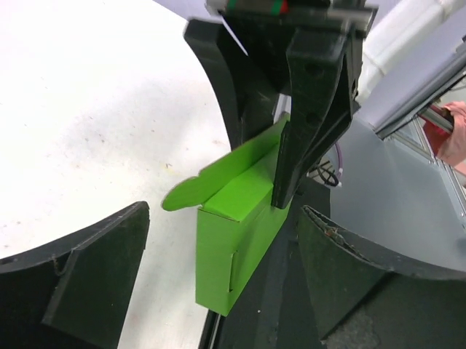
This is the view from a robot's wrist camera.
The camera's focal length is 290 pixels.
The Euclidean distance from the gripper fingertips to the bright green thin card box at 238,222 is 1.1 centimeters.
